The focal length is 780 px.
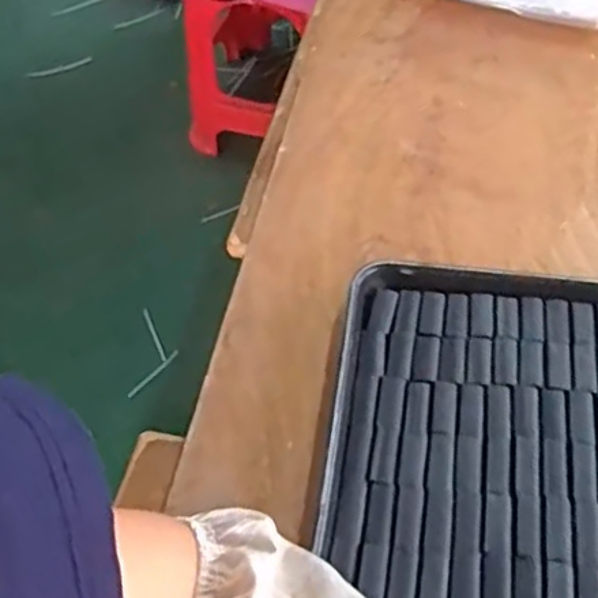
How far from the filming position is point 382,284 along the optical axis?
0.50 meters

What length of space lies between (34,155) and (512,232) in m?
1.46

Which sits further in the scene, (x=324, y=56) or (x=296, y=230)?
(x=324, y=56)

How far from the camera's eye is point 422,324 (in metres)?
0.48

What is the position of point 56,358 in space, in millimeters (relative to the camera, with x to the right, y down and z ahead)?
(-554, 132, 1856)

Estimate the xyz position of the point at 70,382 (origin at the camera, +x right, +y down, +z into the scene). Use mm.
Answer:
(-523, 185, 1863)

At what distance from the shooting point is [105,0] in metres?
2.03

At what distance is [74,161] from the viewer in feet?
5.76

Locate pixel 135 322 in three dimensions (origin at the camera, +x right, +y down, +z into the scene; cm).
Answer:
(-37.8, 4.9, 186.2)

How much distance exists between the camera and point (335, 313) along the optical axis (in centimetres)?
50.9

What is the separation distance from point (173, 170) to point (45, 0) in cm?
71.9

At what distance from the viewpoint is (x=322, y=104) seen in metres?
0.64

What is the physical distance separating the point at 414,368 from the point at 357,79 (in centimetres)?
29.2

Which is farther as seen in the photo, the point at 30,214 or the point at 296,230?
the point at 30,214

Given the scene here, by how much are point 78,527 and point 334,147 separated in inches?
15.63

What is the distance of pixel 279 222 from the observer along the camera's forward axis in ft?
1.84

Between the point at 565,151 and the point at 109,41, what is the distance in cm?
160.3

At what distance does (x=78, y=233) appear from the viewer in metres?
1.77

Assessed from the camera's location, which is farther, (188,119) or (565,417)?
(188,119)

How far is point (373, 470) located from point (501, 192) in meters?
0.24

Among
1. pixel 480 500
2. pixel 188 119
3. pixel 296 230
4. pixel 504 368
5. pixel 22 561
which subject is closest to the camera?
pixel 22 561

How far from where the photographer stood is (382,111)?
0.62 meters

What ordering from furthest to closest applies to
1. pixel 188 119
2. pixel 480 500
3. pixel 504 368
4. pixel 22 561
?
1. pixel 188 119
2. pixel 504 368
3. pixel 480 500
4. pixel 22 561
